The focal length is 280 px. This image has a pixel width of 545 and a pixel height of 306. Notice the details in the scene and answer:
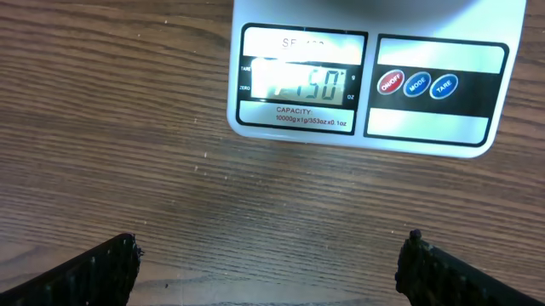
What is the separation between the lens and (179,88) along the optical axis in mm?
176

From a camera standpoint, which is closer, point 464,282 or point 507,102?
point 464,282

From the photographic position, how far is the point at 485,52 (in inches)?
5.71

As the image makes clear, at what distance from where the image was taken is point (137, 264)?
9.8 centimetres

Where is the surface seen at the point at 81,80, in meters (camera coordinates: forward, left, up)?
(0.179, 0.126, 0.048)

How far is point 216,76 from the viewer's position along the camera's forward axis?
0.571 ft

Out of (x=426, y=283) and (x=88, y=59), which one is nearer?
(x=426, y=283)

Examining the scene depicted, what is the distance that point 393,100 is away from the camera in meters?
0.15

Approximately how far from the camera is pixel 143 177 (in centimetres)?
18.1

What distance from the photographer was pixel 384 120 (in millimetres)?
155

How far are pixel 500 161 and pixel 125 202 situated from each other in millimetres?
240

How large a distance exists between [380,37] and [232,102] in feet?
0.29

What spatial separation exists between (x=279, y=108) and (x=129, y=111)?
99 millimetres

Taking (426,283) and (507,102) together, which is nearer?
(426,283)

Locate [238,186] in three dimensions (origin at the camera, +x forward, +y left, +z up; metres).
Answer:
(0.178, 0.023, -0.021)

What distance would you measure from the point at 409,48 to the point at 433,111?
0.121 feet

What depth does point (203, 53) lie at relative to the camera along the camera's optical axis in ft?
0.57
